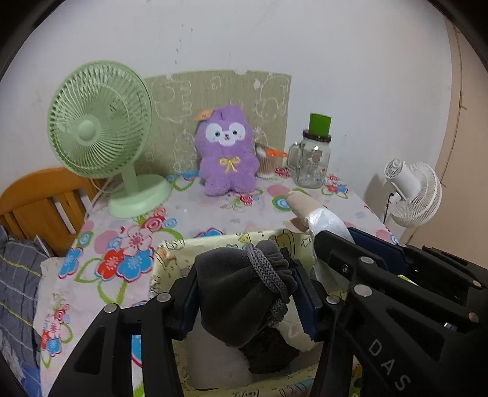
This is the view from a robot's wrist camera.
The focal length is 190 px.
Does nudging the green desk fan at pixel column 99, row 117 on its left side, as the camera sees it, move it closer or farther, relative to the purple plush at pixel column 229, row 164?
closer
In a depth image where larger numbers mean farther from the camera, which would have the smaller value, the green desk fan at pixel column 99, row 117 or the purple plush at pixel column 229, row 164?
the green desk fan
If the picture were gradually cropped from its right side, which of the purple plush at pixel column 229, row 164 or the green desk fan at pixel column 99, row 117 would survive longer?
the green desk fan
